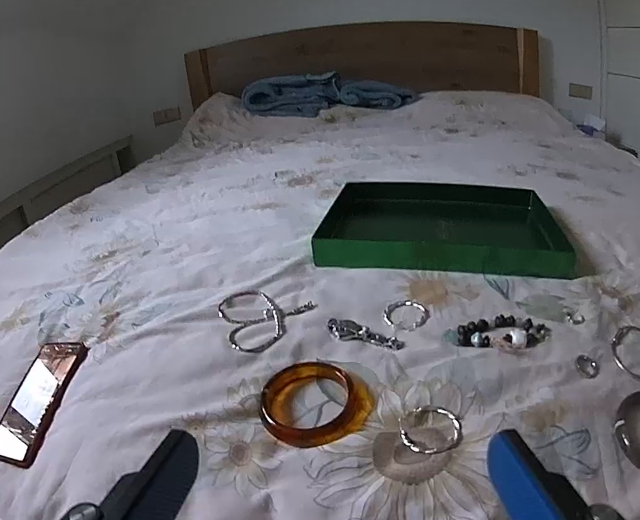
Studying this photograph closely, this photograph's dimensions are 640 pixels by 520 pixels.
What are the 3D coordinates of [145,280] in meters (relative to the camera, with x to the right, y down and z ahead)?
(-0.233, 0.020, 0.486)

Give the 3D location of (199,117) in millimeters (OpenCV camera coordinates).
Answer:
(-546, -663, 1642)

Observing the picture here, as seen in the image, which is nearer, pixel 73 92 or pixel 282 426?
pixel 282 426

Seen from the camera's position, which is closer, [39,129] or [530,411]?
[530,411]

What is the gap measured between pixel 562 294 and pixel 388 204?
318 millimetres

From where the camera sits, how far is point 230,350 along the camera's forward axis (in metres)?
0.33

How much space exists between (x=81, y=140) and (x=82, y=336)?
5.598ft

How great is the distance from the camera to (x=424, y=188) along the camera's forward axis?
590mm

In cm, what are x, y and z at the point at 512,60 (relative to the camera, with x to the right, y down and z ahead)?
(97.8, -111.1, 170.4)

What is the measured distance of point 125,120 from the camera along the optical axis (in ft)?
6.63

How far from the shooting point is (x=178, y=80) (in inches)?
76.32

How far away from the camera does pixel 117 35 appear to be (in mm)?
1793

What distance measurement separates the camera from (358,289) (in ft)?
1.29

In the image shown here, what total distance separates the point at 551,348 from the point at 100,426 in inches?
15.29

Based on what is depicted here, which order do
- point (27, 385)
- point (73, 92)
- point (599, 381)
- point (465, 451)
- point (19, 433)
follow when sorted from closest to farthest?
1. point (465, 451)
2. point (599, 381)
3. point (19, 433)
4. point (27, 385)
5. point (73, 92)

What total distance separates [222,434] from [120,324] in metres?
0.22

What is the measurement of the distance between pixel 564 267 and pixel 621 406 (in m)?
0.19

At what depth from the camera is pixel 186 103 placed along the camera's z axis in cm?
200.4

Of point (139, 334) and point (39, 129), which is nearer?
point (139, 334)

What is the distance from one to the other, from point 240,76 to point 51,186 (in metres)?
1.08

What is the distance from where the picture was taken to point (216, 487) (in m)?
0.22

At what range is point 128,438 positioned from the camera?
25.7 cm

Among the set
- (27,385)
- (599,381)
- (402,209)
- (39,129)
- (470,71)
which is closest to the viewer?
(599,381)
